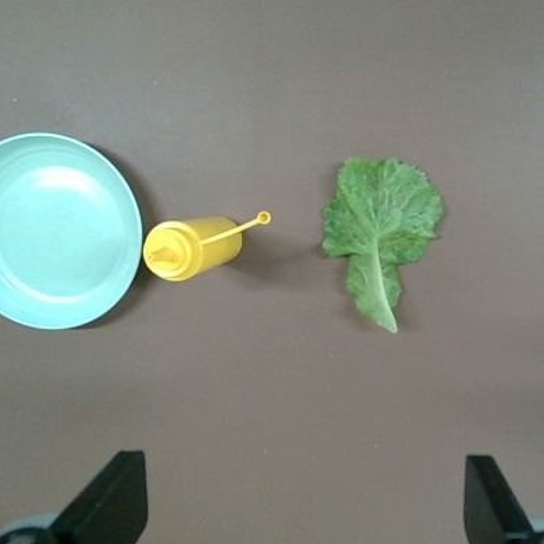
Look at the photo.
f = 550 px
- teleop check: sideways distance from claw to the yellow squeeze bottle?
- Left: 11.2 centimeters.
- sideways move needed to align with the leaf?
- Right: 5.3 centimeters.
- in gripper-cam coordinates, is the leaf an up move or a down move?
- Up.
